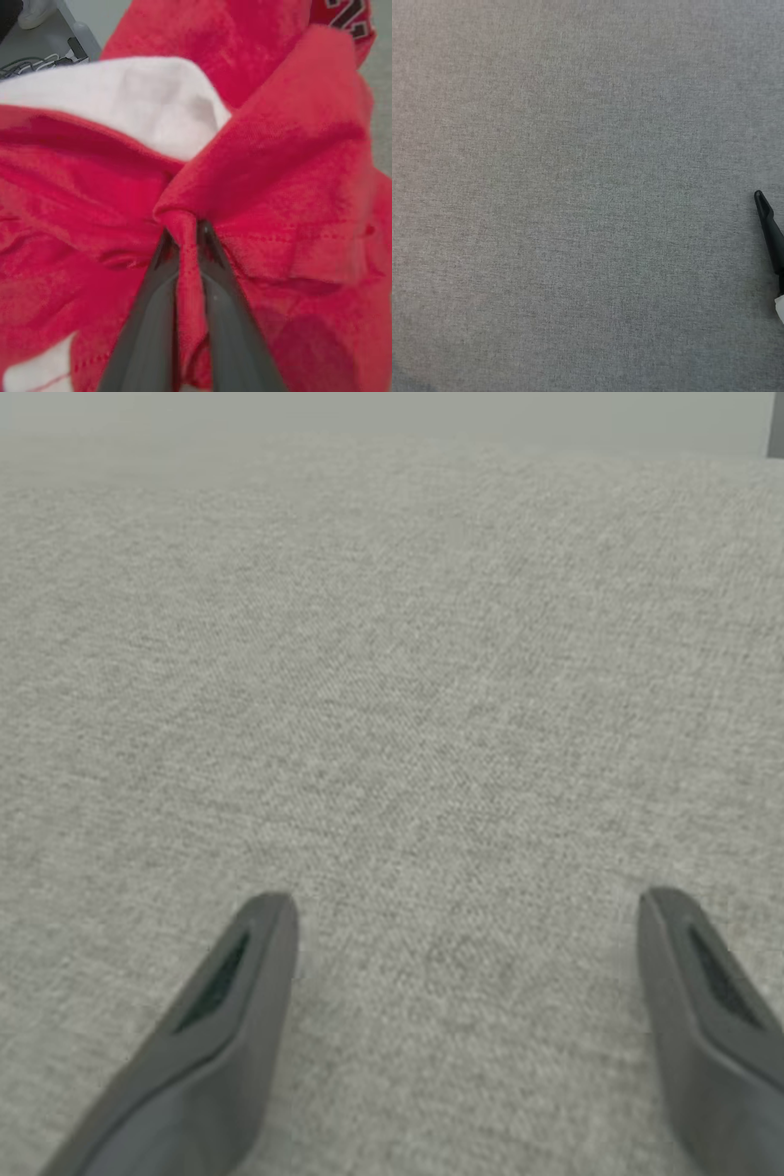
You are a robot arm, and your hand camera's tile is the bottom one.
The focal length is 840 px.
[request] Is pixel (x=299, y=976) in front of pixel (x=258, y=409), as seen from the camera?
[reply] yes
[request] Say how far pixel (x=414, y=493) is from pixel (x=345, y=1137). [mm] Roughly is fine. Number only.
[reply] 193
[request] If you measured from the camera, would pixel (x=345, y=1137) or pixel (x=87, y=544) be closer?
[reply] pixel (x=345, y=1137)
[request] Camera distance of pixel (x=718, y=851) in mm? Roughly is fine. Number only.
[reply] 115
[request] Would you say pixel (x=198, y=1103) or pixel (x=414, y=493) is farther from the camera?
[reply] pixel (x=414, y=493)
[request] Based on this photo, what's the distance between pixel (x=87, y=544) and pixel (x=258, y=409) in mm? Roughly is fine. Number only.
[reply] 465
